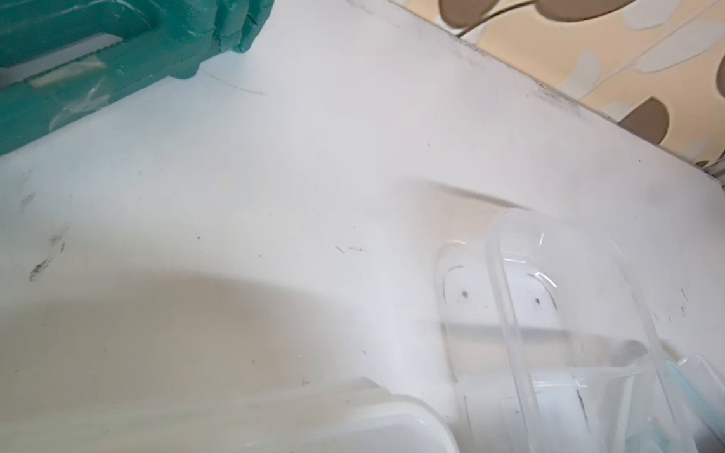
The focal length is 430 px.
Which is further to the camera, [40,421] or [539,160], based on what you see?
[539,160]

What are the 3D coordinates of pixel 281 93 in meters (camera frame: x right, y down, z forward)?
(-0.053, -0.077, 0.278)

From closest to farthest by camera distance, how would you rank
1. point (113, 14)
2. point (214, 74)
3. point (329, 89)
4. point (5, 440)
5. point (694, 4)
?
1. point (5, 440)
2. point (113, 14)
3. point (214, 74)
4. point (329, 89)
5. point (694, 4)

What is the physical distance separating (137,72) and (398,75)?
0.704ft

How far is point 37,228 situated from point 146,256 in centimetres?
4.4

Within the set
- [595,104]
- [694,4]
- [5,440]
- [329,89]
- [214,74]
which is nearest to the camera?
[5,440]

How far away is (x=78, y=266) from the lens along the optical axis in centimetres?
16.7

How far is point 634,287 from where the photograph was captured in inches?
16.59

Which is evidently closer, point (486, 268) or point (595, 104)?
point (486, 268)

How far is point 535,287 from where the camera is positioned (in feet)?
1.111

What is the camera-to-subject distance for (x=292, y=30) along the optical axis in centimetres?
30.9

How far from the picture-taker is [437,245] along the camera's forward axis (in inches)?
11.69

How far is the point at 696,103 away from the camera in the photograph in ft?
1.960

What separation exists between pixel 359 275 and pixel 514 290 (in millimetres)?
135

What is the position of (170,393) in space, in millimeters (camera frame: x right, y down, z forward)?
(-81, 66, 165)

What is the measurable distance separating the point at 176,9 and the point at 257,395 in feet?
0.561

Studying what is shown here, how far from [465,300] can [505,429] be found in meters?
0.079

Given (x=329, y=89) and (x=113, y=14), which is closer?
(x=113, y=14)

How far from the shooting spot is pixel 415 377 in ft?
0.786

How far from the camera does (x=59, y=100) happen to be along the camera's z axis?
160 millimetres

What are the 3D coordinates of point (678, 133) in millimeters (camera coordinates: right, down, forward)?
(415, -109, 639)

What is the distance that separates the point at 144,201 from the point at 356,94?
174 mm

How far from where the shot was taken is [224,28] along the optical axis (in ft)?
0.740
